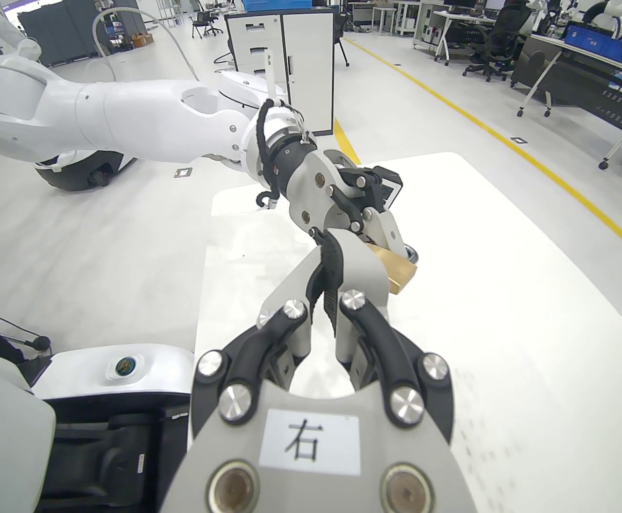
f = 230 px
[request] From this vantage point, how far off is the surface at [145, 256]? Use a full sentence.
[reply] The surface at [145, 256] is at a depth of 1.33 metres.
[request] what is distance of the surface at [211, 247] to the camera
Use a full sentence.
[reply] The picture puts the surface at [211, 247] at a depth of 0.42 metres.
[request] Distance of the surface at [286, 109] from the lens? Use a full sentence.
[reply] The distance between the lens and the surface at [286, 109] is 0.23 metres.
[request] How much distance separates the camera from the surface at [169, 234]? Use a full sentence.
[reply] The scene depth at the surface at [169, 234] is 1.44 metres.
